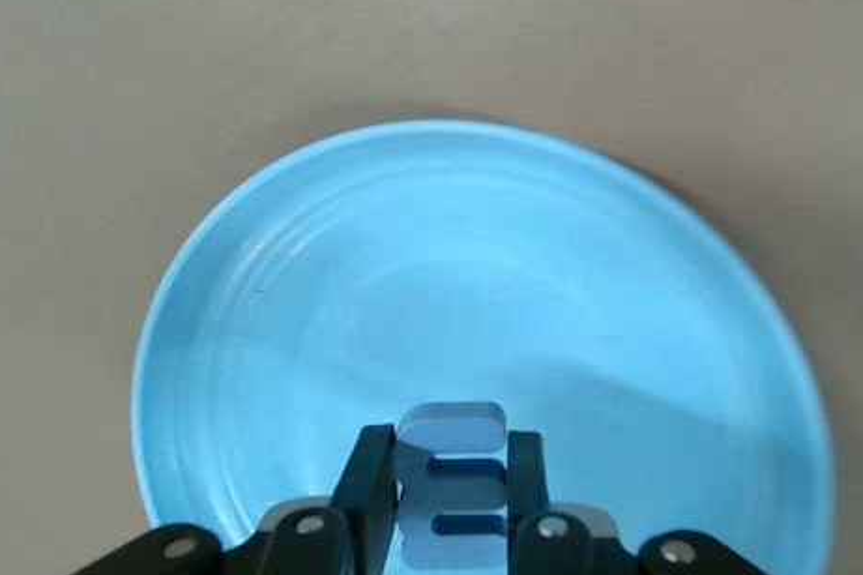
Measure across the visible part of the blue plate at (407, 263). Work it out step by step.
Real span ≈ 18.0 cm
Opposite edges: (148, 316), (810, 374)
Span in pixels = sqrt((810 - 148)^2 + (374 - 316)^2) = 665 px
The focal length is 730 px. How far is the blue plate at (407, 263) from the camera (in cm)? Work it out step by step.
Depth = focal length * real span / span in pixels = 730 * 18.0 / 665 = 19.8 cm
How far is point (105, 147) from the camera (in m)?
0.232
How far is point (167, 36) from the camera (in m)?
0.220
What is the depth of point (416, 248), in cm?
21.0
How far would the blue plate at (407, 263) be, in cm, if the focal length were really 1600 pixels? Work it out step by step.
Depth = focal length * real span / span in pixels = 1600 * 18.0 / 665 = 43.3 cm
